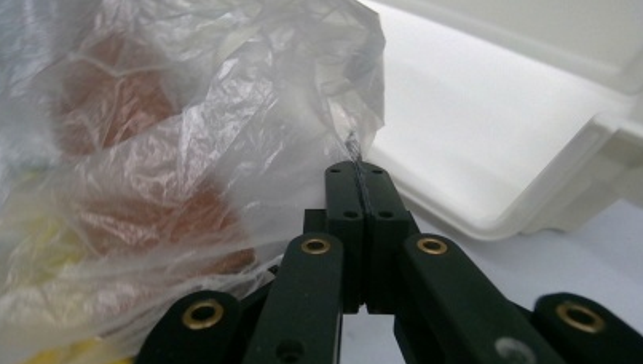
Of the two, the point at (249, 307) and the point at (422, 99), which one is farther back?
point at (422, 99)
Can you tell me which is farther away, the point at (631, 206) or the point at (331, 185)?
point at (631, 206)
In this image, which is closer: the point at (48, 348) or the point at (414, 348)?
point at (414, 348)
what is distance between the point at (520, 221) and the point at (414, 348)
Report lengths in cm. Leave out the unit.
8.2
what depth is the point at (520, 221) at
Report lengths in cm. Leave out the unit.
12.8
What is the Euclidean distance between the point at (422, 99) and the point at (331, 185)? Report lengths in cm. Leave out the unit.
15.3
